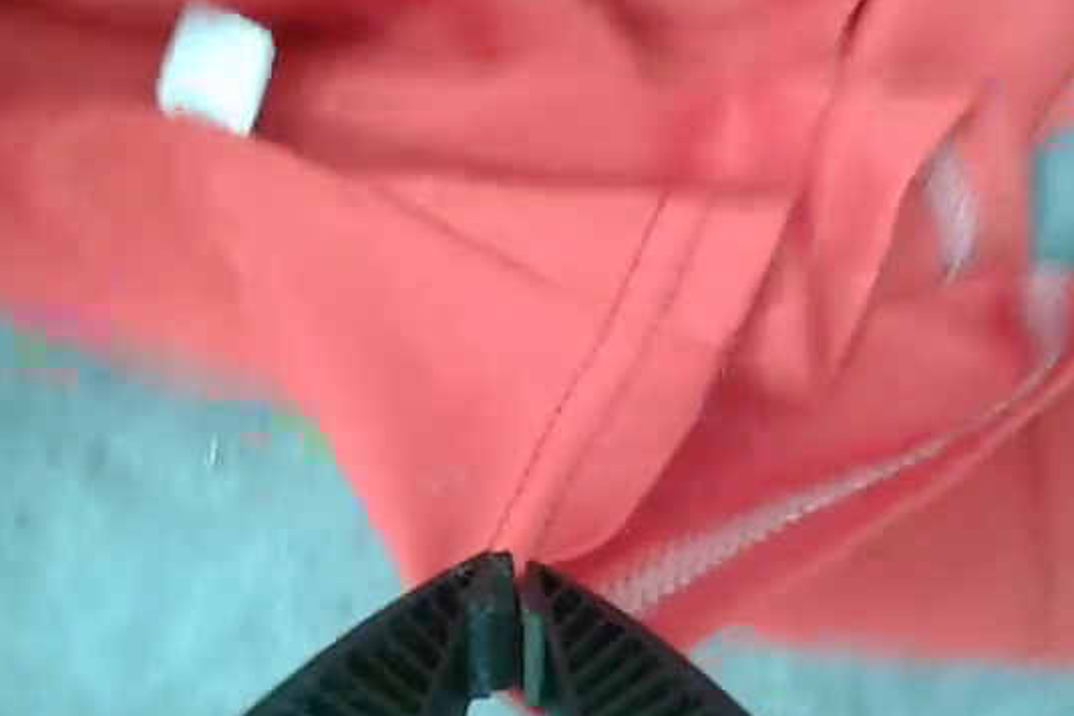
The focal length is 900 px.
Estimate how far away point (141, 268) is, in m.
0.17
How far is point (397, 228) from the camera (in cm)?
15.9
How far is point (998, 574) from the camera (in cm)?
20.3
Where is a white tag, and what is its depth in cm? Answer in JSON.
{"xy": [218, 61], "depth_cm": 15.4}
